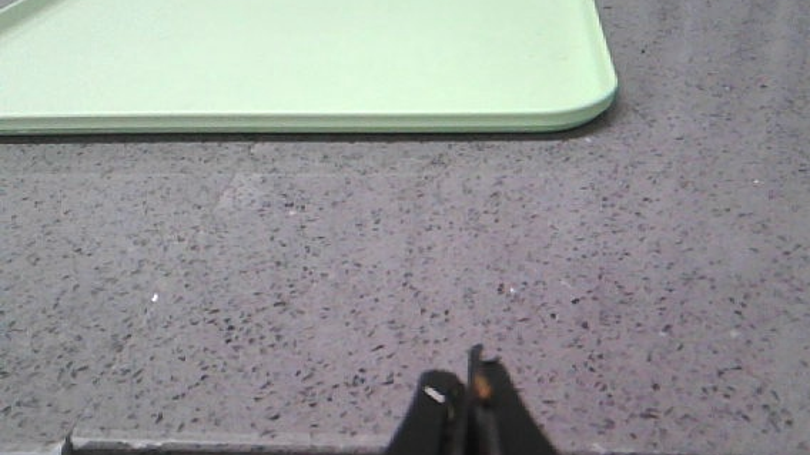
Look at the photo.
Operator: how much to move the arm left or right and up or down so it lines up with the green tray near (x=301, y=40)
Robot: Left 93 millimeters, up 30 millimeters
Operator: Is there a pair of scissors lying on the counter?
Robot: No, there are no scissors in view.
Operator: Distance the end effector must still advance to draw level with the green tray near (x=301, y=40)?
Robot: 324 millimeters
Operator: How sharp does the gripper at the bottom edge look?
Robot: Blurry and out of focus
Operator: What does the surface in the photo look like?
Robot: Grey speckled stone-like countertop
